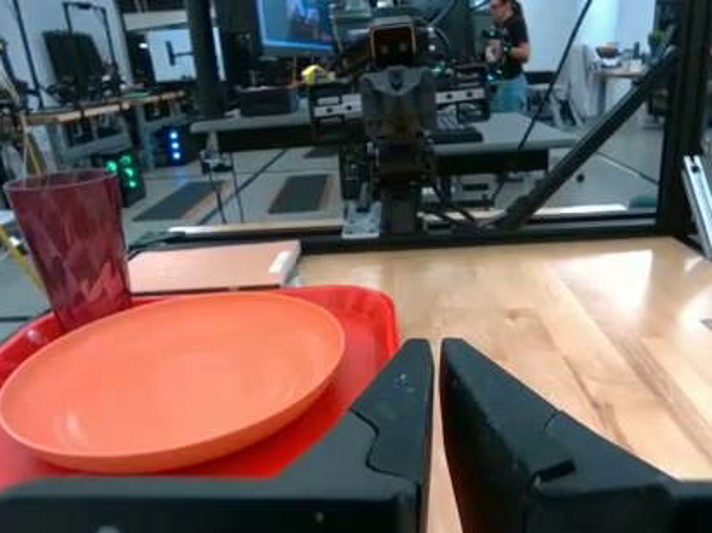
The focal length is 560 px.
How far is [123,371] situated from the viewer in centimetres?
48.8

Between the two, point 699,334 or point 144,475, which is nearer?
point 144,475

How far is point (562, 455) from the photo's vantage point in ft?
0.200

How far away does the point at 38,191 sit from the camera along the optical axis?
0.473m

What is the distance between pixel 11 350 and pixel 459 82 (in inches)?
19.87

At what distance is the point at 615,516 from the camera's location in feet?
0.133

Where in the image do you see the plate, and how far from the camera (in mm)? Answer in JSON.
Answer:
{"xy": [172, 374], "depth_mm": 484}

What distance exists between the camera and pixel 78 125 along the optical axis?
4.695 metres

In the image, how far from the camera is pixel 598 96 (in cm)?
436.2

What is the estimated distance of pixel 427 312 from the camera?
577mm

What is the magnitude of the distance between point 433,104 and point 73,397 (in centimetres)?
41.7

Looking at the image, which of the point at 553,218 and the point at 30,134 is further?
the point at 30,134

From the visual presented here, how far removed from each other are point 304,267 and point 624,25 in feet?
16.742

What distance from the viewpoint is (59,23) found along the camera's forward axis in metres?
5.206

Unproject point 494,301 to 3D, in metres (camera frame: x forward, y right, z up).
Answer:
(0.586, 0.147, -0.038)

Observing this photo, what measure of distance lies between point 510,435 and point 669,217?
2.560 feet

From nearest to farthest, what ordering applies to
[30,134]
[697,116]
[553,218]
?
[697,116] < [553,218] < [30,134]

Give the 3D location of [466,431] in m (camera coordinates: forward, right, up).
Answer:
(0.083, 0.017, -0.025)
